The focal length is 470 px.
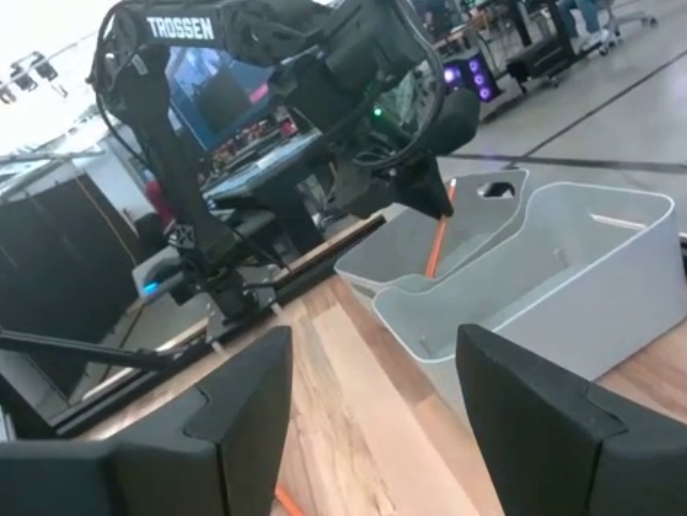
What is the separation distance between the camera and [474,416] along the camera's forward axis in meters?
0.096

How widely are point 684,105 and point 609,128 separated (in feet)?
1.268

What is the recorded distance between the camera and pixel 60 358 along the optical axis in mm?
685

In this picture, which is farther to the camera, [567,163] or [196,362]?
[567,163]

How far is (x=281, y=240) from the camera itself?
115.7 centimetres

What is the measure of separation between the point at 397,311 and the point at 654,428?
13.08 inches

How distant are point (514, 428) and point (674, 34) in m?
4.790

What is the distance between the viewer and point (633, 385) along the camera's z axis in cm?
29.9

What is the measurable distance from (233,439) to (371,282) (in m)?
0.355

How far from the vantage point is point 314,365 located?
1.726ft

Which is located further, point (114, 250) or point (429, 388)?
point (114, 250)

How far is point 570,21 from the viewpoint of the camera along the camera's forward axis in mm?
4178

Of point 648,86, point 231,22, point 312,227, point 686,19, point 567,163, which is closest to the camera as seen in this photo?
point 231,22

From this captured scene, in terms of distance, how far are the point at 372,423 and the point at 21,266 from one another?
421.7cm

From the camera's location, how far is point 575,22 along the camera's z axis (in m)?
4.251

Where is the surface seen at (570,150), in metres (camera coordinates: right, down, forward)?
(1.400, -0.664, 2.961)

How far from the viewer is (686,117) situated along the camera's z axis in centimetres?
255.0

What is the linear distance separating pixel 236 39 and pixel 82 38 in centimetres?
444.6

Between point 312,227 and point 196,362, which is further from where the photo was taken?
point 312,227

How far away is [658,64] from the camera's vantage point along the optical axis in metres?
3.413

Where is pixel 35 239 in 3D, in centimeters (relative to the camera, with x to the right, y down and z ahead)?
(-258.5, -15.7, 385.8)

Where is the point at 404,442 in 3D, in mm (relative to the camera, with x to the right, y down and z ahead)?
(46, 140, 357)

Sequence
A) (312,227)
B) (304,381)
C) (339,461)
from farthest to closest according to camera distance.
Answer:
(312,227), (304,381), (339,461)
